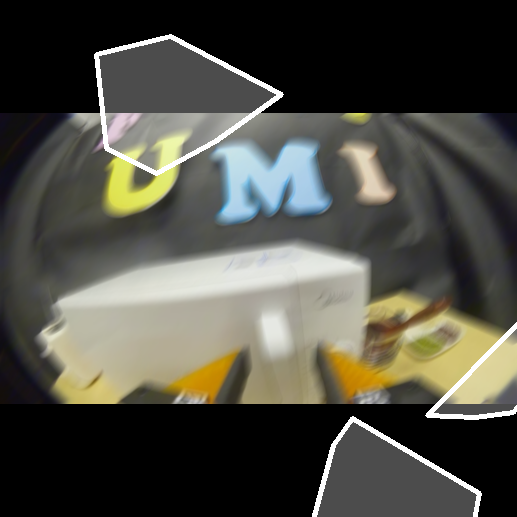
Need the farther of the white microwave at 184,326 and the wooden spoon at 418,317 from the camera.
the wooden spoon
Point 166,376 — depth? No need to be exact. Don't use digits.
sixteen centimetres
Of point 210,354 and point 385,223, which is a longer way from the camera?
point 385,223
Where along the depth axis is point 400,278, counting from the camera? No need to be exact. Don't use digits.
fifty-six centimetres
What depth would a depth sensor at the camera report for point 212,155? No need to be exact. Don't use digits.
fifty-one centimetres
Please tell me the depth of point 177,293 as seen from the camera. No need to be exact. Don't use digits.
fifteen centimetres
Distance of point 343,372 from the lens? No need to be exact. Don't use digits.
nine centimetres
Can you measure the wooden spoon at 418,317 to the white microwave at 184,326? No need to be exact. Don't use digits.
thirty-one centimetres
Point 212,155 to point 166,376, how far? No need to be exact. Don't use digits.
sixty-four centimetres
